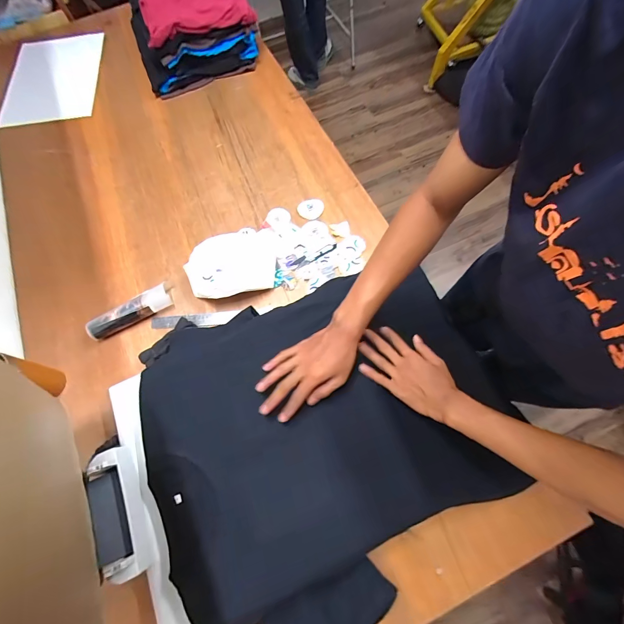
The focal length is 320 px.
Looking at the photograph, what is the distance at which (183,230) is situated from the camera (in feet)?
2.626

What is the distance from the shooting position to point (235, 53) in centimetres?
96.3

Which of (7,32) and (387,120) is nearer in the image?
(7,32)

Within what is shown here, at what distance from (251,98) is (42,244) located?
0.721 m

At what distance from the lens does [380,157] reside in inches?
75.59

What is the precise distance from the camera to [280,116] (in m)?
0.940

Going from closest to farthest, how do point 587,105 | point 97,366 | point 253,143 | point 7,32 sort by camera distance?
point 587,105 → point 97,366 → point 253,143 → point 7,32

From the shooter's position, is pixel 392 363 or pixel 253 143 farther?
pixel 253 143

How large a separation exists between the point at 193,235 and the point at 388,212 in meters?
1.214

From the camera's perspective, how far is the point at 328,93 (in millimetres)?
2101

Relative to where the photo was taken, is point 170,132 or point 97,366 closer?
point 97,366

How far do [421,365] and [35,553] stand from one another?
61.1 cm

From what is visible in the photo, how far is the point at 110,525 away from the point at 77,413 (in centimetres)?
26.3

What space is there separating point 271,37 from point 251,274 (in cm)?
221.2

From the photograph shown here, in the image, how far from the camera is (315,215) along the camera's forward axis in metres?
0.806

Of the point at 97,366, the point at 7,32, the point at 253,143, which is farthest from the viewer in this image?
the point at 7,32

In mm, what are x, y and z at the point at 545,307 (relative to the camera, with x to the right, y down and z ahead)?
(252, -5, 342)

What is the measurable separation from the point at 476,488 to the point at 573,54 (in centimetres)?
56.3

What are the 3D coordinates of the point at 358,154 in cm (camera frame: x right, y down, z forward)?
(28.5, -96.0, 190.9)

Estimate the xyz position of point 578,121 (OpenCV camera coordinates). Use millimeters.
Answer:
(202, -145, 239)

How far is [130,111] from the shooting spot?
3.072 ft

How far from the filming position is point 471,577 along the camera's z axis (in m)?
0.530

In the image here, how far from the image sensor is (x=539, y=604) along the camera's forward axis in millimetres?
1144
